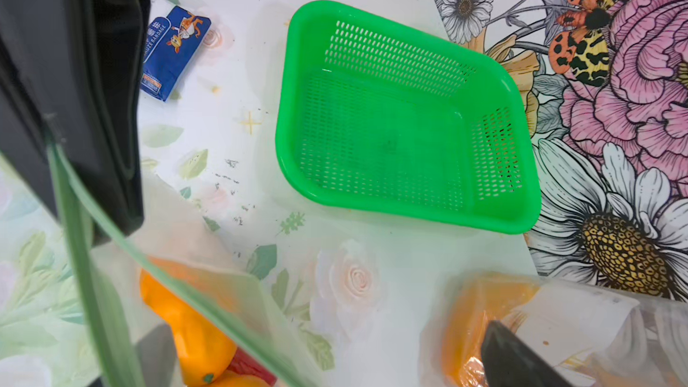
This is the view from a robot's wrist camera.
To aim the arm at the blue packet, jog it 194 mm left and 43 mm up.
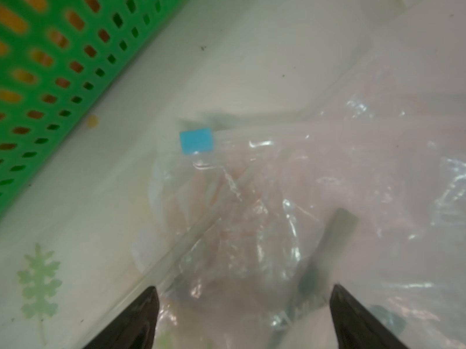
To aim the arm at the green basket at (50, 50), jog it 68 mm left and 96 mm up.
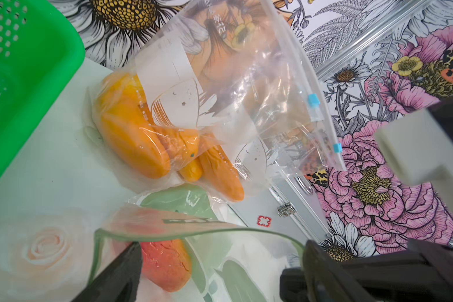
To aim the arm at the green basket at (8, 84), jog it 275 mm left and 37 mm up.
